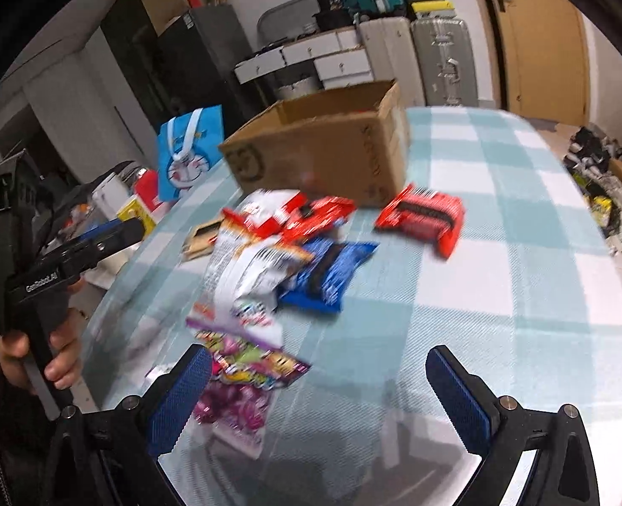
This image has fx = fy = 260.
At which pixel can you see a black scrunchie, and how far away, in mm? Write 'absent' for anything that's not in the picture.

absent

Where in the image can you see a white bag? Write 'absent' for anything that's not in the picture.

(252, 262)

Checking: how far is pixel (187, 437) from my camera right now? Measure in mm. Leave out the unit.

165

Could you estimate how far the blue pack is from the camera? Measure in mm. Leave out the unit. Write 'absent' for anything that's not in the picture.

204

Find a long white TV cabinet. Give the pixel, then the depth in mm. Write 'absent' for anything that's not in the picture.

absent

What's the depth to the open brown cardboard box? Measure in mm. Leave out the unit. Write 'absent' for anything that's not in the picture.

256

